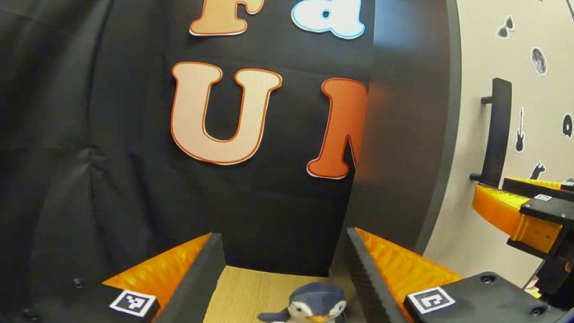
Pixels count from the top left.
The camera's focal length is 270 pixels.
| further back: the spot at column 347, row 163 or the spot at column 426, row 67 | spot at column 347, row 163 |
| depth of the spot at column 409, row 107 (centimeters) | 34.6 |
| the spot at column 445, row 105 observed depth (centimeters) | 24.9 |
